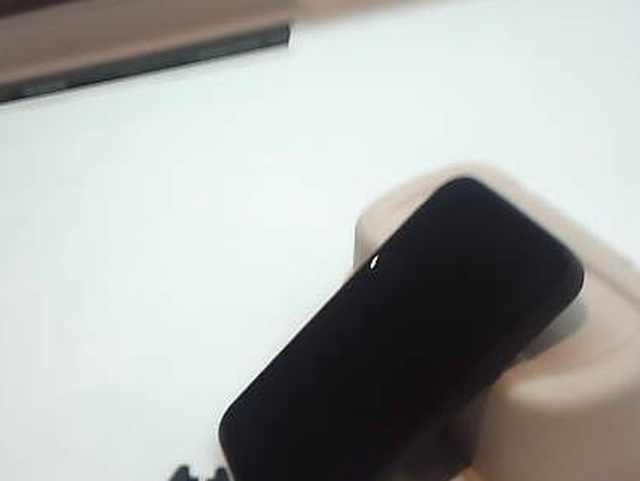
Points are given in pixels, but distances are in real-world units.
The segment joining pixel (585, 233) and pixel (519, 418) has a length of 9 cm.
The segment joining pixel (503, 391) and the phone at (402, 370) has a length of 4 cm.
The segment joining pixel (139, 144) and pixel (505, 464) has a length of 41 cm.
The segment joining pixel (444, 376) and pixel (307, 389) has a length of 6 cm.
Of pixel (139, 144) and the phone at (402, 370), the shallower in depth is the phone at (402, 370).
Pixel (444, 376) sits 27 cm from the camera.
